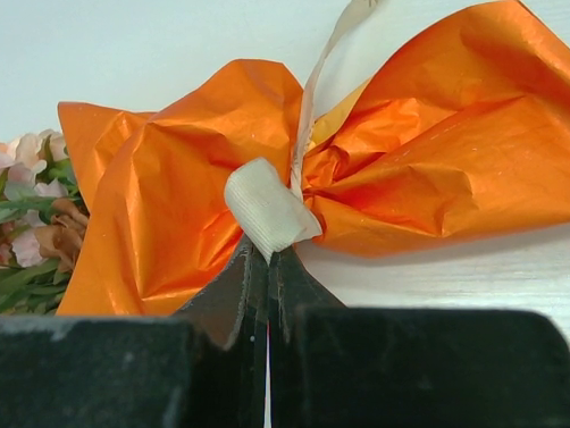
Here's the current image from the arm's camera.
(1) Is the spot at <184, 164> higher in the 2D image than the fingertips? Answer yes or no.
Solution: Yes
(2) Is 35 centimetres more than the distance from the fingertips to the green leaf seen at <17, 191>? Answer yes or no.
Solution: Yes
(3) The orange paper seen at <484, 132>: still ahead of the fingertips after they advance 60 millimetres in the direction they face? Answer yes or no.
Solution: Yes
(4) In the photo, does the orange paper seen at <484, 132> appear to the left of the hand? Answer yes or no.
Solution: No
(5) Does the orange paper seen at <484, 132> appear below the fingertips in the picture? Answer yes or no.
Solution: No
